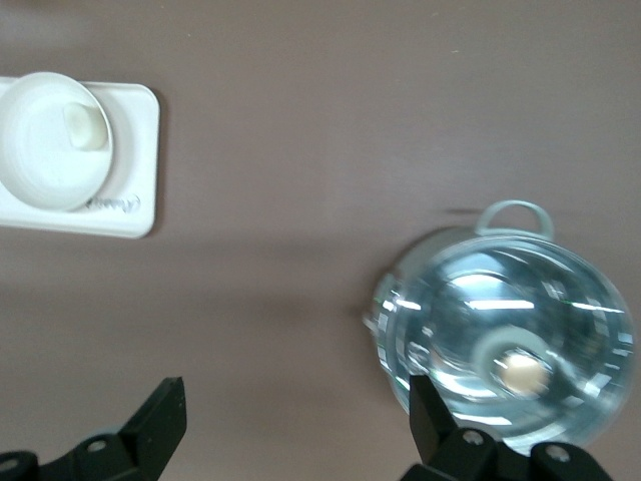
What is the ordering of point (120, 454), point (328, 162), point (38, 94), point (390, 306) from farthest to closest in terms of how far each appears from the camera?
point (38, 94) → point (328, 162) → point (390, 306) → point (120, 454)

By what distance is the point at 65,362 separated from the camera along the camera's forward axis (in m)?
0.608

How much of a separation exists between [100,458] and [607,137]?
598 mm

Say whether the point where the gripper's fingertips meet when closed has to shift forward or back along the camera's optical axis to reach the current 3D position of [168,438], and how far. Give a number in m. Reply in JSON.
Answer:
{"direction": "back", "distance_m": 0.031}

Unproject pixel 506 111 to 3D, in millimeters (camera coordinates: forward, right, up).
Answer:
(498, 237, 169)

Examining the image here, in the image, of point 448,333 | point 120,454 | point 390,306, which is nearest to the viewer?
point 120,454

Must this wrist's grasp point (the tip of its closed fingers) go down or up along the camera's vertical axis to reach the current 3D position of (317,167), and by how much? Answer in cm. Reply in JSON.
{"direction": "up", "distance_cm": 16.2}

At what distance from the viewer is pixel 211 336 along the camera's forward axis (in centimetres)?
57.5

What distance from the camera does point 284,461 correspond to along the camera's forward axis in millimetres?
575

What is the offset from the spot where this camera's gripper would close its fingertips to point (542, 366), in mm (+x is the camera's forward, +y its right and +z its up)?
(184, 210, -53)

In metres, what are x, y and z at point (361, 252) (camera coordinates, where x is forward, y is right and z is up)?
(0.537, 0.053, -0.014)

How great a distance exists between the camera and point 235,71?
539 millimetres

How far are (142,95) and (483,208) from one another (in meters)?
0.503

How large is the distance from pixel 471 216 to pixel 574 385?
22.6 centimetres

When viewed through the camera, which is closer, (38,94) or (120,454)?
(120,454)

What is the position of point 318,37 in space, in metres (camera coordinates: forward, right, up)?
(0.521, -0.005, 0.277)

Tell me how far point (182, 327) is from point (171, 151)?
26.0 cm

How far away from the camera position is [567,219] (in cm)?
49.9

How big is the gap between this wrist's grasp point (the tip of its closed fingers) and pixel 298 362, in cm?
41.4

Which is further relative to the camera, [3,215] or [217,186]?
[3,215]

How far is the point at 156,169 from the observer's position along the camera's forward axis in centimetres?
56.5

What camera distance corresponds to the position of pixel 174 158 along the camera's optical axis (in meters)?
0.561

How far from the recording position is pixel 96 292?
0.593 m

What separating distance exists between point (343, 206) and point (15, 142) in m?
0.507

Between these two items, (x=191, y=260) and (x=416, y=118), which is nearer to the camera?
(x=416, y=118)

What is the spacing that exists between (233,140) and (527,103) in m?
0.394

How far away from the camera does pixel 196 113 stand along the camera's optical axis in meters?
0.551
